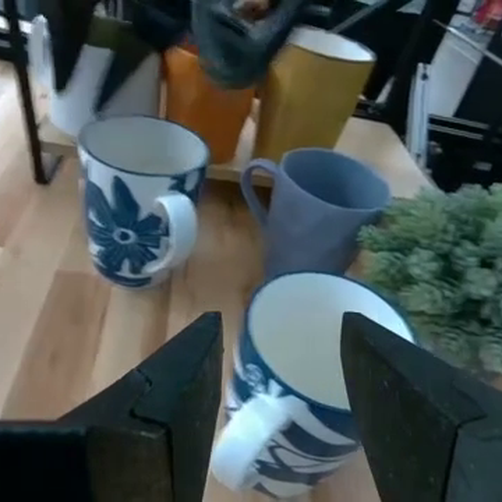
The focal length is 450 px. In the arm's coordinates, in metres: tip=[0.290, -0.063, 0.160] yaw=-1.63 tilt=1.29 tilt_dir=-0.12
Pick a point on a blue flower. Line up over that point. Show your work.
Blue flower: at (124, 236)
Spot straight below the gripper: below the image
Gap right in the image ~ -0.072 m
Gap up in the image ~ 0.174 m
Image right, in the arm's axes = (cos(yaw), sin(yaw)) = (cos(-1.63), sin(-1.63)) = (-0.059, -0.998)
Image up, in the arm's axes = (-sin(yaw), cos(yaw)) = (0.998, -0.059)
Move = gap right * image right + gap up * image up = -0.072 * (-0.059, -0.998) + 0.174 * (0.998, -0.059) = (0.178, 0.062) m
Target = tip + move = (0.290, -0.063) + (0.178, 0.062) = (0.468, -0.001) m
Distance to move = sqrt(0.178**2 + 0.062**2) = 0.188 m
Lined up before moving (within 0.02 m)? 0.188 >= 0.02, so no
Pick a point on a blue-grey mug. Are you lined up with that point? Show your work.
Blue-grey mug: at (286, 444)
Spot straight below the gripper: below the image
Gap right in the image ~ 0.028 m
Gap up in the image ~ 0.034 m
Image right, in the arm's axes = (cos(yaw), sin(yaw)) = (cos(-1.63), sin(-1.63)) = (-0.059, -0.998)
Image up, in the arm's axes = (-sin(yaw), cos(yaw)) = (0.998, -0.059)
Move = gap right * image right + gap up * image up = 0.028 * (-0.059, -0.998) + 0.034 * (0.998, -0.059) = (0.032, -0.030) m
Target = tip + move = (0.290, -0.063) + (0.032, -0.030) = (0.322, -0.093) m
Distance to move = sqrt(0.032**2 + (-0.030)**2) = 0.044 m
Lined up (within 0.02 m)? 0.044 >= 0.02, so no
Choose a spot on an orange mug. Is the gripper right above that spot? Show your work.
Orange mug: at (208, 106)
Spot straight below the gripper: below the image
Gap right in the image ~ -0.033 m
Gap up in the image ~ 0.309 m
Image right, in the arm's axes = (cos(yaw), sin(yaw)) = (cos(-1.63), sin(-1.63)) = (-0.059, -0.998)
Image up, in the arm's axes = (-sin(yaw), cos(yaw)) = (0.998, -0.059)
Move = gap right * image right + gap up * image up = -0.033 * (-0.059, -0.998) + 0.309 * (0.998, -0.059) = (0.310, 0.015) m
Target = tip + move = (0.290, -0.063) + (0.310, 0.015) = (0.600, -0.048) m
Distance to move = sqrt(0.310**2 + 0.015**2) = 0.310 m
Lined up (within 0.02 m)? 0.310 >= 0.02, so no
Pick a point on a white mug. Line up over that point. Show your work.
White mug: at (137, 96)
Spot straight below the gripper: below the image
Gap right in the image ~ -0.093 m
Gap up in the image ~ 0.307 m
Image right, in the arm's axes = (cos(yaw), sin(yaw)) = (cos(-1.63), sin(-1.63)) = (-0.059, -0.998)
Image up, in the arm's axes = (-sin(yaw), cos(yaw)) = (0.998, -0.059)
Move = gap right * image right + gap up * image up = -0.093 * (-0.059, -0.998) + 0.307 * (0.998, -0.059) = (0.312, 0.075) m
Target = tip + move = (0.290, -0.063) + (0.312, 0.075) = (0.602, 0.012) m
Distance to move = sqrt(0.312**2 + 0.075**2) = 0.321 m
Lined up before moving (within 0.02 m)? 0.321 >= 0.02, so no
